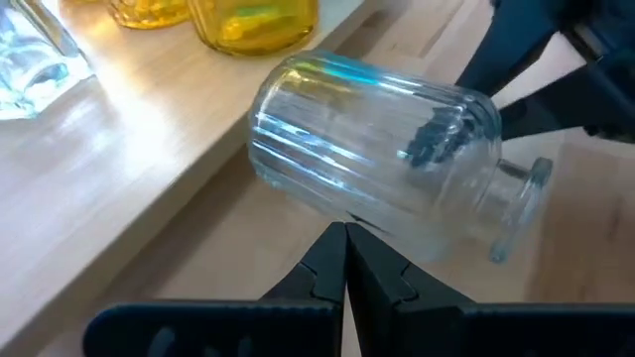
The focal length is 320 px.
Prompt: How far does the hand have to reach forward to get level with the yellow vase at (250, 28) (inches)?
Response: Estimated 2.4 in.

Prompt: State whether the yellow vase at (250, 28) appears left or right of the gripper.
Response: left

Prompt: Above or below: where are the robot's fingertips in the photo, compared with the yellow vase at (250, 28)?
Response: The robot's fingertips appear below the yellow vase at (250, 28) in the photo.

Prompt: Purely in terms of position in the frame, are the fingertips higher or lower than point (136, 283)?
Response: The fingertips are higher in the frame.

